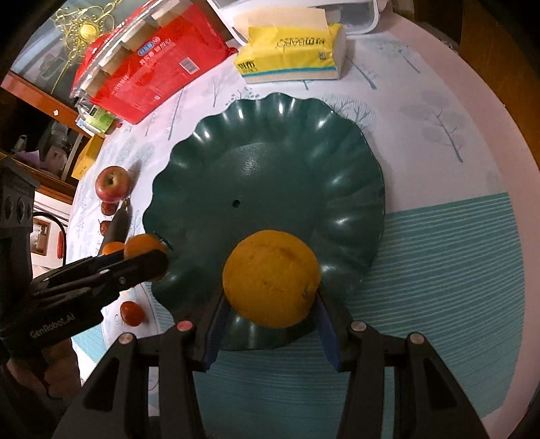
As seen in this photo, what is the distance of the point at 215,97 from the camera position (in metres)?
0.261

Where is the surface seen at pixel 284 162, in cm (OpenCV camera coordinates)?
(1.2, -6.2, 17.7)

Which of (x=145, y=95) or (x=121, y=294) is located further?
(x=145, y=95)

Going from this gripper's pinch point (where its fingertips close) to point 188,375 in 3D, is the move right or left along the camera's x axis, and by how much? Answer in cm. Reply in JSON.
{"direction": "left", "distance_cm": 2.8}

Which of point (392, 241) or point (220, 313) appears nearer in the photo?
point (220, 313)

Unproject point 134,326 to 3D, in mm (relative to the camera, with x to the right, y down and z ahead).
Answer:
(-172, 118, 198)

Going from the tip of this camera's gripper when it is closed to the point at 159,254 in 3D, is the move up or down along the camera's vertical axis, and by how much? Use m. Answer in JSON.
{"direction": "up", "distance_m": 0.021}

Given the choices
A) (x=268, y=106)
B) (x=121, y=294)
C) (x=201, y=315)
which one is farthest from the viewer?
(x=121, y=294)

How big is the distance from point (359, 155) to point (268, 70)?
6.92 inches

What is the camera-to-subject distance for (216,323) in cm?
8.3

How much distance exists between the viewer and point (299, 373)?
137 millimetres

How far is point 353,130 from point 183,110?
29.2 cm

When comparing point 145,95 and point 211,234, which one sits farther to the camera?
point 145,95

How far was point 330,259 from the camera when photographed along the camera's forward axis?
5.31 inches

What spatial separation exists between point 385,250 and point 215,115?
0.724 feet

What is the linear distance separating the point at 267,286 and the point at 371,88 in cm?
23.0

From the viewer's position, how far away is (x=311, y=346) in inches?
5.51

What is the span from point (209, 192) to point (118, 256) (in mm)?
111

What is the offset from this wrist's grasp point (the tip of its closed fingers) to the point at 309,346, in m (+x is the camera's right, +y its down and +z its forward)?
(0.029, 0.052, 0.011)

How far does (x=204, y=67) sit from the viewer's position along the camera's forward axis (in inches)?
11.51

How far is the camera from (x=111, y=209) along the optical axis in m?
0.288

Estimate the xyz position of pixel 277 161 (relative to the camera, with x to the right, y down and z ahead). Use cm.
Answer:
(0.6, -6.5, 18.0)

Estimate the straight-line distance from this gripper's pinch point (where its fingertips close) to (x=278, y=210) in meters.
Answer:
0.067

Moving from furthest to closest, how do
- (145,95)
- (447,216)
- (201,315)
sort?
(145,95) > (447,216) > (201,315)

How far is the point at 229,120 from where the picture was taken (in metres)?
0.201

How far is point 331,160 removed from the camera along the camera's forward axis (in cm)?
15.5

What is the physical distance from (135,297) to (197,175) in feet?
0.602
